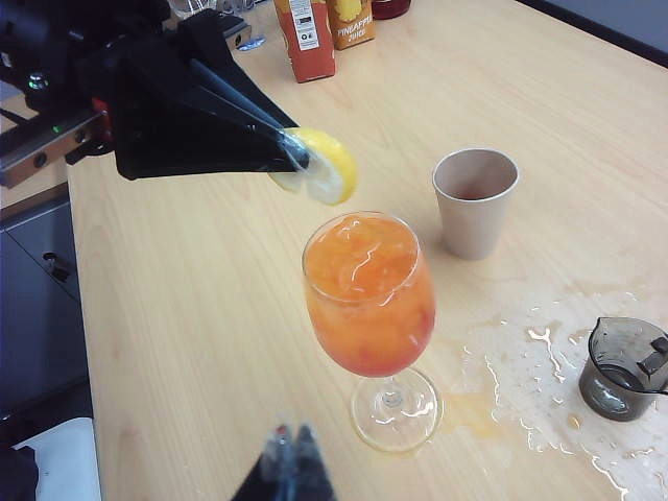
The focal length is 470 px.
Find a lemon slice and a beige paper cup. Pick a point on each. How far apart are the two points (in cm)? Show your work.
Lemon slice: pixel (330, 176), depth ~ 21.8 cm
Beige paper cup: pixel (476, 180), depth ~ 47.4 cm
Difference in the image plane ~ 14.5 cm
Depth difference = 47.4 - 21.8 = 25.6 cm
Distance = sqrt(difference in the image plane**2 + depth difference**2) = sqrt(14.5**2 + 25.6**2) = 29.4 cm
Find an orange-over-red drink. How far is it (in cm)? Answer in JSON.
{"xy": [370, 291], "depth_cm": 24.2}
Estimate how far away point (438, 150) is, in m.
0.615
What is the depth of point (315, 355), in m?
0.449
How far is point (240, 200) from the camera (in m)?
0.617
